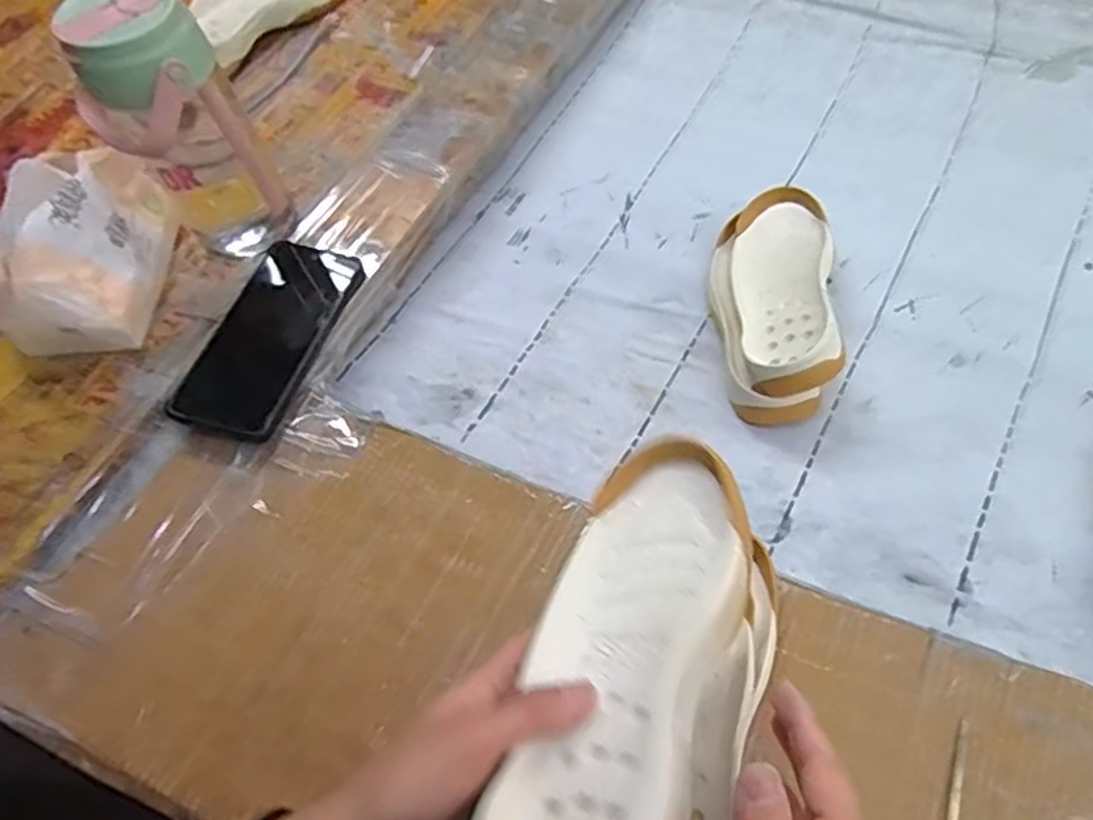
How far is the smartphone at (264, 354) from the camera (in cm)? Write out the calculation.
Edges: (330, 251), (210, 434)
Actual size across the view ≈ 16.4 cm
Size in the image = √((330 - 210)² + (434 - 251)²) = 219 px
Focal length ≈ 750 px
Depth = focal length · actual size / size in the image = 750 · 16.4 / 219 = 56.2 cm
